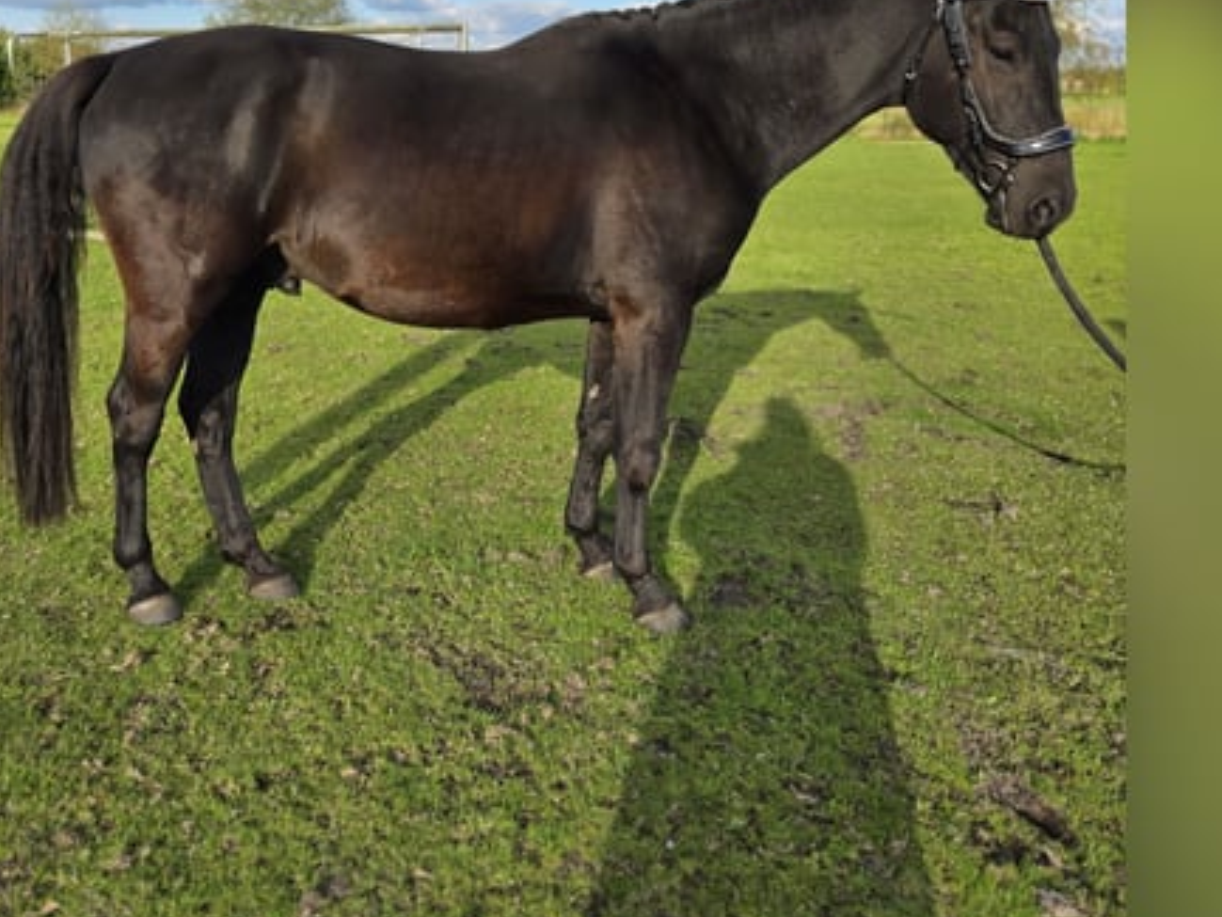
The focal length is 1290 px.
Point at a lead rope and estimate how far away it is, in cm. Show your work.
Location: (1079, 306)
Opposite edges: (1039, 238), (1124, 371)
Size in pixels = sqrt((1124 - 1039)^2 + (371 - 238)^2) = 158 px
Physical size: about 34.2 cm
Distance = focal length * physical size / size in pixels = 1290 * 34.2 / 158 = 279.2 cm
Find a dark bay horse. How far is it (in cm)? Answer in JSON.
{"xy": [481, 207], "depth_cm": 359.6}
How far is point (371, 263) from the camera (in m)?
3.627
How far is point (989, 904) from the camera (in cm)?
260.5
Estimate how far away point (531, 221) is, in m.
3.630
